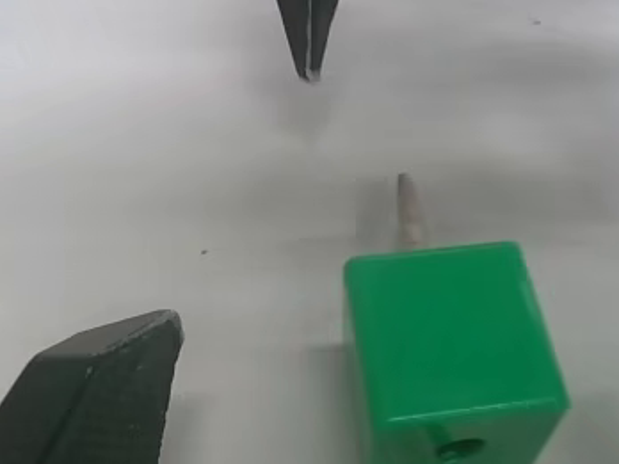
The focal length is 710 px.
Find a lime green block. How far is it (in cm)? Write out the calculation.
Location: (456, 365)
Opposite edges: (356, 376), (552, 353)
Size in pixels = sqrt((552 - 356)**2 + (376 - 353)**2) = 197 px
Real size ~ 2.8 cm
Depth = focal length * real size / size in pixels = 710 * 2.8 / 197 = 10.1 cm
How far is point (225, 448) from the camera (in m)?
0.119
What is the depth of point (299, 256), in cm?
14.4
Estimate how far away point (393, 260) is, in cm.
10.9
